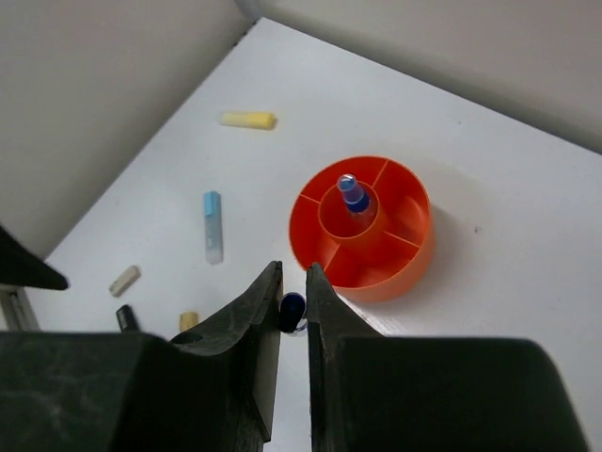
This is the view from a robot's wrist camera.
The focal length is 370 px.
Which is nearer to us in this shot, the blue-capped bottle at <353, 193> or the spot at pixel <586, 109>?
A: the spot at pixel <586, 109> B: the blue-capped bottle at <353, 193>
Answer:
B: the blue-capped bottle at <353, 193>
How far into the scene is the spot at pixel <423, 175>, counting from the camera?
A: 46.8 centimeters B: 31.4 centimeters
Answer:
A: 46.8 centimeters
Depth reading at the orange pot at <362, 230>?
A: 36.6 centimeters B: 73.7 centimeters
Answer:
A: 36.6 centimeters
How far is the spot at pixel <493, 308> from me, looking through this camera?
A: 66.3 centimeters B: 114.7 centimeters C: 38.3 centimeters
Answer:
C: 38.3 centimeters
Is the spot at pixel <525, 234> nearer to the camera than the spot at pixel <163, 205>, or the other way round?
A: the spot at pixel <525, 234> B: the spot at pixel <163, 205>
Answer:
A: the spot at pixel <525, 234>
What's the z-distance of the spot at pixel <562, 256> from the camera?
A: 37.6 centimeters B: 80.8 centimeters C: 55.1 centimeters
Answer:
A: 37.6 centimeters
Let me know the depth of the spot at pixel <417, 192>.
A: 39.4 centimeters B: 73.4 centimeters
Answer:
A: 39.4 centimeters
